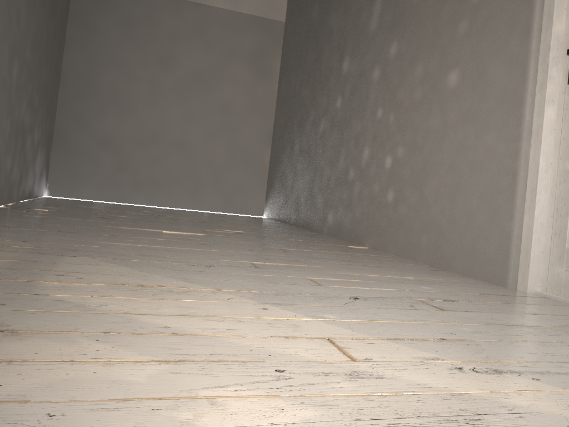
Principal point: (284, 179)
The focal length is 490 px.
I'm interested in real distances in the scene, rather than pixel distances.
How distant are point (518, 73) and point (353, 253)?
1.41 meters

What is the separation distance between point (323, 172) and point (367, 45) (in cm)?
124

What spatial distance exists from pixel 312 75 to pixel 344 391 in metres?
4.69

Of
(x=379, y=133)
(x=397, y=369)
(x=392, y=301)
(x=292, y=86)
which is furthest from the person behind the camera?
(x=292, y=86)

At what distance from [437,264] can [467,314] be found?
49.5 inches

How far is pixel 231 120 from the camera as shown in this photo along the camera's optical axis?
6.39 m

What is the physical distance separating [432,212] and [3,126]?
9.89 ft

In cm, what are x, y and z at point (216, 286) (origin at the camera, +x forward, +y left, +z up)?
(161, 22, -35)

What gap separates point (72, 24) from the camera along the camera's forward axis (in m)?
5.81

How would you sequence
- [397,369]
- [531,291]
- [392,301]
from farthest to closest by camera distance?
[531,291], [392,301], [397,369]

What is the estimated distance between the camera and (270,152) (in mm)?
6503

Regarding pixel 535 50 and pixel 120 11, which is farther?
pixel 120 11

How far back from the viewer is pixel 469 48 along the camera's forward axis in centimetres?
277

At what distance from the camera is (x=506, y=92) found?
2.46 m

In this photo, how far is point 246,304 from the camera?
1390mm

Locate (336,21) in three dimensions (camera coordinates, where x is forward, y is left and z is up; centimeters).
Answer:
(478, -50, 153)

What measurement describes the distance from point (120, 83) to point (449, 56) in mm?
4264

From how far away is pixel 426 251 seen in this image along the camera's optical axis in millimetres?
2944

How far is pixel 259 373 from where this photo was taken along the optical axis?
0.88m

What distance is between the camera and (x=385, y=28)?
3.77m

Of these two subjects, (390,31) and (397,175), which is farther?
(390,31)

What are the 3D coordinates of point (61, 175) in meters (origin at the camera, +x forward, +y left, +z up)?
(5.78, 2.62, 0.05)

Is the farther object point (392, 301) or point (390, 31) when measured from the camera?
point (390, 31)
